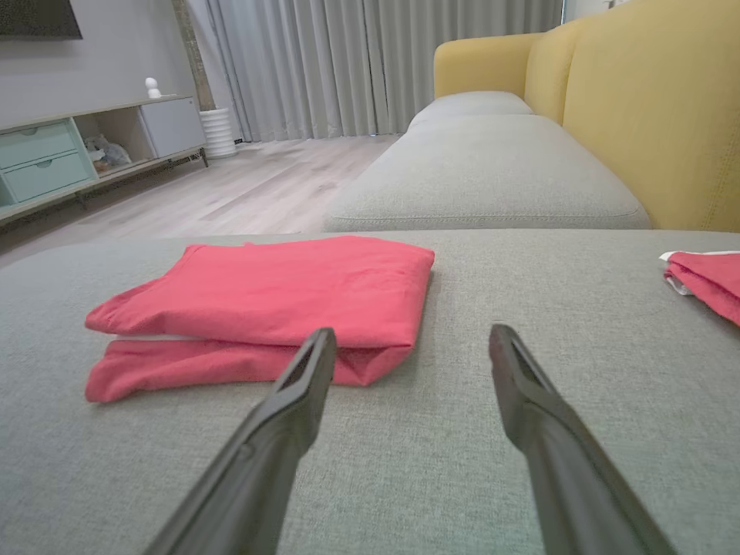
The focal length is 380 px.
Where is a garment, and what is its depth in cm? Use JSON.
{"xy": [213, 324], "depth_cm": 23.1}
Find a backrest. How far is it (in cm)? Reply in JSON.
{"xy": [734, 95], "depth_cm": 44.9}
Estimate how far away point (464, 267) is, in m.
0.336
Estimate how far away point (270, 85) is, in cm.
342.6
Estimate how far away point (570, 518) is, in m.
0.065
